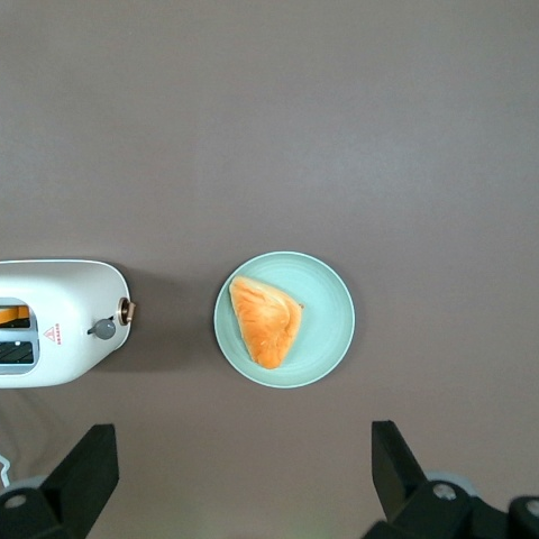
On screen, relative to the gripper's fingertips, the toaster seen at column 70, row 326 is higher.
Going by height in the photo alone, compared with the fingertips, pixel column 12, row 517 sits lower.
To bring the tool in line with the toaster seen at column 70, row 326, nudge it left.
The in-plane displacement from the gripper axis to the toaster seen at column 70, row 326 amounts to 217 mm to the left and 49 mm down.
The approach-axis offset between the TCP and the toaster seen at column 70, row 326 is 313 mm.
